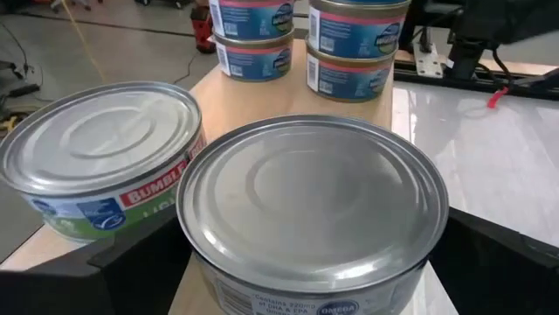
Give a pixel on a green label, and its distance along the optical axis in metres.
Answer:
(72, 227), 0.127 metres

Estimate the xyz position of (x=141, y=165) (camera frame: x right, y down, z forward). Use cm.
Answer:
(-5.9, 0.2, 11.9)

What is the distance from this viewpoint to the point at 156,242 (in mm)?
76

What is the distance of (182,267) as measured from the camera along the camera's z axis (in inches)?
3.62

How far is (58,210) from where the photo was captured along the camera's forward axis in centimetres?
11.7

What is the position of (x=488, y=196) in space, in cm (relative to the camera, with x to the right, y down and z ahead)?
(27.3, 4.8, 37.0)

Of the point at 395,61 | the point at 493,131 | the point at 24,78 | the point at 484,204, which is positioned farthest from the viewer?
the point at 24,78

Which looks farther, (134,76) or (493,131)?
(134,76)

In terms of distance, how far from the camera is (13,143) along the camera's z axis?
0.12 meters

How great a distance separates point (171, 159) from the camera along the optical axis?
0.12m

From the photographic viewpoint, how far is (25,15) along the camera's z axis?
3465 millimetres

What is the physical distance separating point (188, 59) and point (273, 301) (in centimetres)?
285.4

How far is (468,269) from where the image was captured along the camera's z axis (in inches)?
3.13

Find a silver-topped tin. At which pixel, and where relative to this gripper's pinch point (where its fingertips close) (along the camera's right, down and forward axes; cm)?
(314, 210), offset (0.0, -0.4, -2.4)

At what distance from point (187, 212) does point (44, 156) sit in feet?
0.28

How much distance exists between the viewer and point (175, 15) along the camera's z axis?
3.52m

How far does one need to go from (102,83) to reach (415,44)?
242.7 cm

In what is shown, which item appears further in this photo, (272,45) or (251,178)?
(272,45)

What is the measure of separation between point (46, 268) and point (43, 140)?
3.91 inches
